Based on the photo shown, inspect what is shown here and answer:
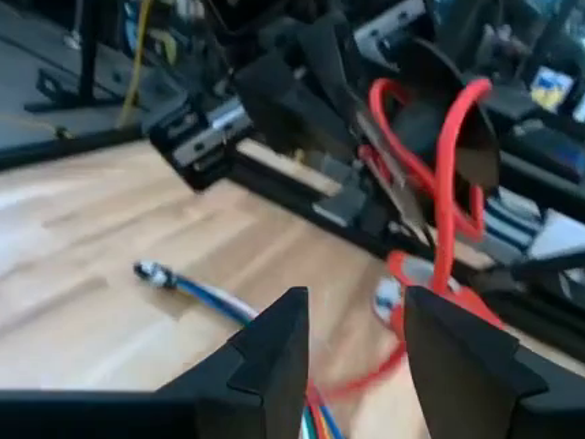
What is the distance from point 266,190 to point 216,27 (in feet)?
1.297

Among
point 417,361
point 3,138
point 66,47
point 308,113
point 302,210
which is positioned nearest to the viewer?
point 417,361

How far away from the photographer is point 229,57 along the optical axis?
256mm

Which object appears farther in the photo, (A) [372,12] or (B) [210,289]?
(B) [210,289]

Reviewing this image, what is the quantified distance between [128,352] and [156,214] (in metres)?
0.211

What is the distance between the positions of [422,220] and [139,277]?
31.3cm

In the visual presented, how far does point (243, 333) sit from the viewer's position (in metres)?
0.078

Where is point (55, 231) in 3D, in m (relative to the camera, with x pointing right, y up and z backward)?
(-0.230, -0.012, -0.434)

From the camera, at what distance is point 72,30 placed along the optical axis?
13.407 feet

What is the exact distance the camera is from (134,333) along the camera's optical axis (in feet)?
1.164

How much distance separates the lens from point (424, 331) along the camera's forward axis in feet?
0.285

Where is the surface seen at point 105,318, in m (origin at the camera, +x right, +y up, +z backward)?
(-0.151, -0.080, -0.359)

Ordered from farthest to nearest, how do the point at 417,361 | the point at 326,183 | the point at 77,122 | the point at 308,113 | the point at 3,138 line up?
1. the point at 77,122
2. the point at 3,138
3. the point at 326,183
4. the point at 308,113
5. the point at 417,361

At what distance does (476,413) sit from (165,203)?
51.4cm

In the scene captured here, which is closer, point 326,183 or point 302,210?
point 302,210

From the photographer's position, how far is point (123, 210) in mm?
500

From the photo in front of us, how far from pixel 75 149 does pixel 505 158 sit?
29.60 inches

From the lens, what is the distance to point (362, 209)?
0.632 meters

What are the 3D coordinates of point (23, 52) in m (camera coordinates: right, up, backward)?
(-2.042, 1.269, -3.431)

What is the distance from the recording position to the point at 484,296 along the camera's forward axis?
55.2cm

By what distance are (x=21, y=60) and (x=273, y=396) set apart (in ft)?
12.906

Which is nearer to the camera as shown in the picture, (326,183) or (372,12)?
(372,12)

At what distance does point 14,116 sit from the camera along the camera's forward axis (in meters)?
2.461
